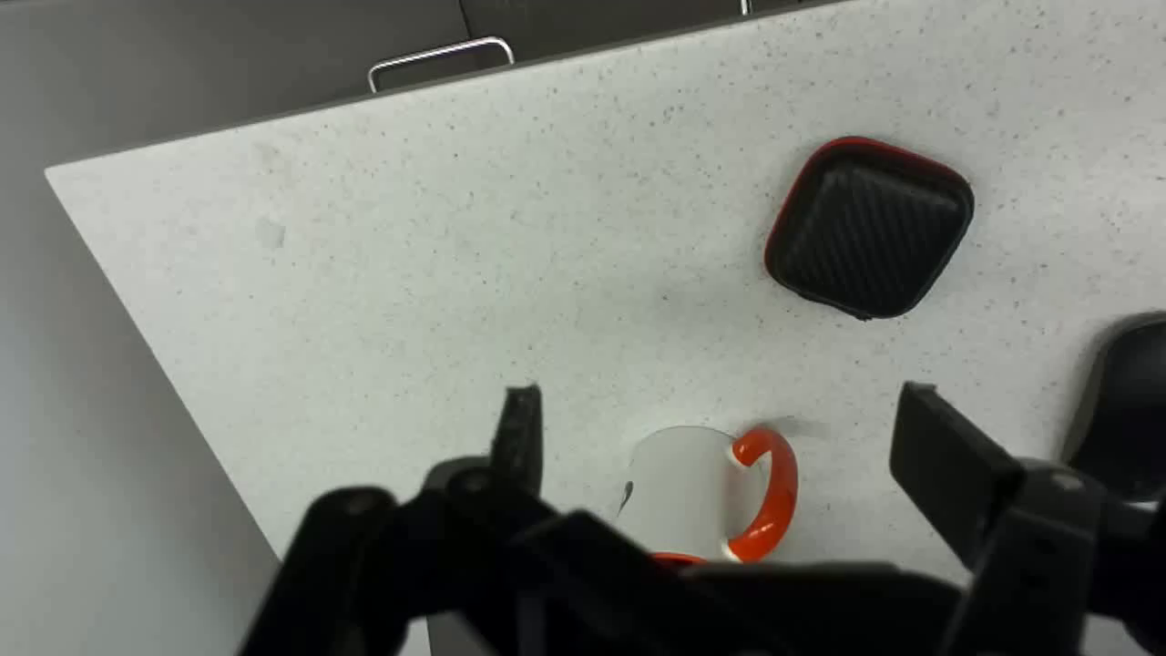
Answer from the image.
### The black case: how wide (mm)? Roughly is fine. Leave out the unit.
72

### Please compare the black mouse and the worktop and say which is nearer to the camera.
black mouse

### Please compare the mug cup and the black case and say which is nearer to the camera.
black case

